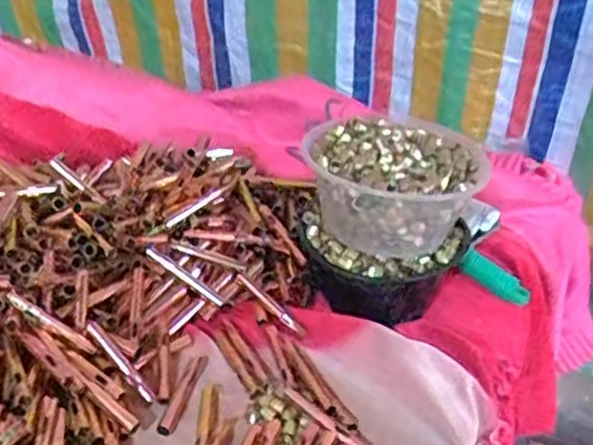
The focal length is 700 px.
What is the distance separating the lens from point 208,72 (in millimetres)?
1015

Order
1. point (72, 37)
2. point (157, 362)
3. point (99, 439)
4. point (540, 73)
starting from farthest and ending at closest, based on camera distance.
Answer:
point (72, 37) → point (540, 73) → point (157, 362) → point (99, 439)

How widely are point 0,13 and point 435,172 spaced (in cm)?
80.4

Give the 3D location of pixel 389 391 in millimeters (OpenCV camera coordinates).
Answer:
(79, 144, 600)

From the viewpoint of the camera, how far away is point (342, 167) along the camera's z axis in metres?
0.607

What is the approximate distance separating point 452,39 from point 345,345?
1.340ft

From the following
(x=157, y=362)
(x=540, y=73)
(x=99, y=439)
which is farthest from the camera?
(x=540, y=73)

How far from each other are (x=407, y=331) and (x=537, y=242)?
0.819ft

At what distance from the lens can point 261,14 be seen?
0.907 m

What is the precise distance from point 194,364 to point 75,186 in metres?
0.216

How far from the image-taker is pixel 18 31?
3.587 feet

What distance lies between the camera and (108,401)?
534 mm

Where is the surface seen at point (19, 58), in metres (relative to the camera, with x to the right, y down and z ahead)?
(-0.372, -0.220, 0.929)

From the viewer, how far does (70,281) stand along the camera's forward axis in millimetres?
598

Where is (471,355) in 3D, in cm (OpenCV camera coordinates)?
(15.8, 12.0, 63.4)

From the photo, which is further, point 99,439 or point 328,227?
point 328,227

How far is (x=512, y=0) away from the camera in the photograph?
2.451ft

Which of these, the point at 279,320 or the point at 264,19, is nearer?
the point at 279,320

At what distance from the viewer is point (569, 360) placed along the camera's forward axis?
92.2 centimetres

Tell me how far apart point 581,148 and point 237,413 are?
0.628m

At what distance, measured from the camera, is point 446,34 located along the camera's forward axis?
2.725 feet

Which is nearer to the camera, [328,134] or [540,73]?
[328,134]

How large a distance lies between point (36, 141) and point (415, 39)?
0.487m
